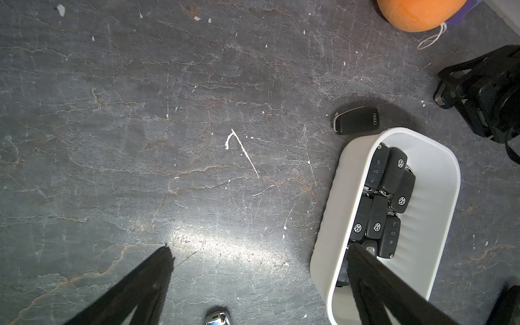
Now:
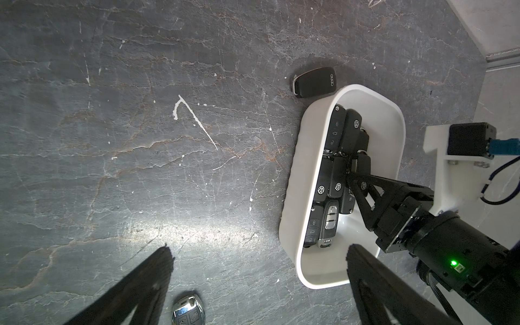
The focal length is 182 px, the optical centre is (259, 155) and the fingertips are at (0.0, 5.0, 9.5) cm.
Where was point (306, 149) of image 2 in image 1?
[344, 184]
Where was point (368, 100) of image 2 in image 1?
[416, 143]
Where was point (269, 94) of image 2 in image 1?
[310, 130]
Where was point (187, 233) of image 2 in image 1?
[225, 251]
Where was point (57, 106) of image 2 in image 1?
[144, 135]
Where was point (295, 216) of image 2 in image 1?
[329, 251]
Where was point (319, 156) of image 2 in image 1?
[358, 193]
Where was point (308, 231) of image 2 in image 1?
[341, 269]
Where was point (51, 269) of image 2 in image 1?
[121, 262]
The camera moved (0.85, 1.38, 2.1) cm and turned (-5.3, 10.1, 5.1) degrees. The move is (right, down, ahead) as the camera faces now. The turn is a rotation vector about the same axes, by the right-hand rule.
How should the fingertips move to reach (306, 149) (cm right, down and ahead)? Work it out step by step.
Match in image 1: (344, 184)
Lens distortion: small, but non-square pixels can throw off triangulation
Estimated depth ~ 23.0 cm
Right of the camera = (x - centre x) * depth / focal length = (306 - 259) * 23.0 / 182 = 5.9 cm
Down from the camera = (y - centre y) * depth / focal length = (149 - 155) * 23.0 / 182 = -0.8 cm
Offset = (right, down, depth) - fingertips = (5.9, -0.8, 23.0) - (0.0, 5.0, 9.5) = (5.9, -5.8, 13.5) cm
Between the fingers? no
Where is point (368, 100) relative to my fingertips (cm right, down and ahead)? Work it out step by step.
Match in image 1: (416, 143)
Lens distortion: small, but non-square pixels can throw off triangulation
Estimated depth ~ 25.0 cm
Right of the camera ~ 15.0 cm
Down from the camera ~ -7.0 cm
Offset = (right, down, depth) - fingertips = (15.0, -7.0, 25.0) - (0.0, 5.0, 9.5) = (15.0, -12.0, 15.5) cm
Between the fingers? no
